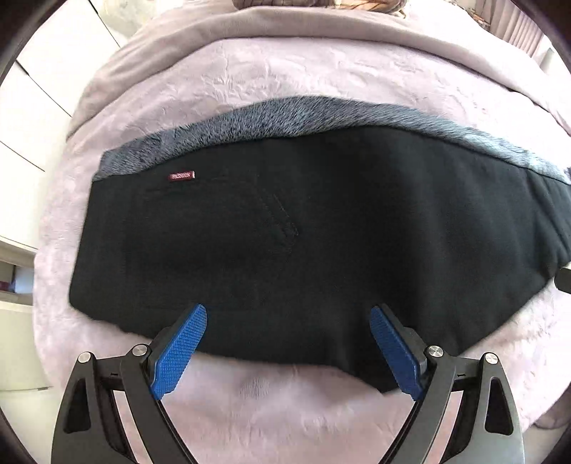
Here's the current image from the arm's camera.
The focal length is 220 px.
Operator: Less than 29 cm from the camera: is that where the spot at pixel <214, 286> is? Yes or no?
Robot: yes
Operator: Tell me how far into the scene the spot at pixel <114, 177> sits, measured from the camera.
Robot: roughly 17.9 cm
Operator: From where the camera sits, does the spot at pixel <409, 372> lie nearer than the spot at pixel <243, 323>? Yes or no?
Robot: yes
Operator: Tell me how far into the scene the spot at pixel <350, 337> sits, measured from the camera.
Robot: roughly 12.6 cm
